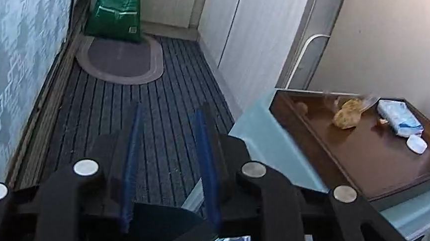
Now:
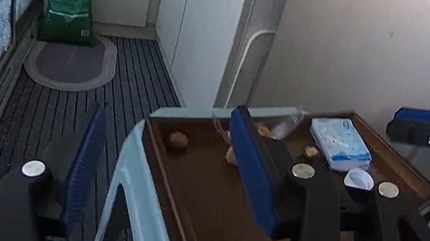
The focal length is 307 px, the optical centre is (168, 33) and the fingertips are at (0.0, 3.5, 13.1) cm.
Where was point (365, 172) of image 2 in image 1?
[419, 138]
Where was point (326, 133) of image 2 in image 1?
[391, 109]
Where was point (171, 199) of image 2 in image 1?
[318, 142]
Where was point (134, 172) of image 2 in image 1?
[262, 136]
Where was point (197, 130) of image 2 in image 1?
[310, 102]
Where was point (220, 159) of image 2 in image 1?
[328, 123]
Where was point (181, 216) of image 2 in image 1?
[329, 153]
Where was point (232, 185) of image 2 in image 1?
[340, 141]
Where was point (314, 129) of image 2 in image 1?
[382, 107]
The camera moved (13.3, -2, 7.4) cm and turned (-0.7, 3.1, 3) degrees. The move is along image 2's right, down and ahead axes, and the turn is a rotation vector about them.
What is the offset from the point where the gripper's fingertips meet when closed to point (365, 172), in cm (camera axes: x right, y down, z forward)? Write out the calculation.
Same point in image 1: (419, 138)
Lens distortion: too large to triangulate
Estimated depth: about 23.4 cm
Right of the camera: about 19.5 cm
Down from the camera: about 13.8 cm
From the fingertips = (right, down, depth) - fingertips = (19.5, 13.8, 23.4) - (0.0, 3.5, 13.1) = (19.5, 10.3, 10.3) cm
Would the fingertips close on that exact spot? no
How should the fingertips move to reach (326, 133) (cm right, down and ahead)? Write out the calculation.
Same point in image 1: (391, 109)
Lens distortion: too large to triangulate
Estimated depth: about 28.4 cm
Right of the camera: about 16.9 cm
Down from the camera: about 10.7 cm
From the fingertips = (right, down, depth) - fingertips = (16.9, 10.7, 28.4) - (0.0, 3.5, 13.1) = (16.9, 7.2, 15.3) cm
Would the fingertips close on that exact spot? no
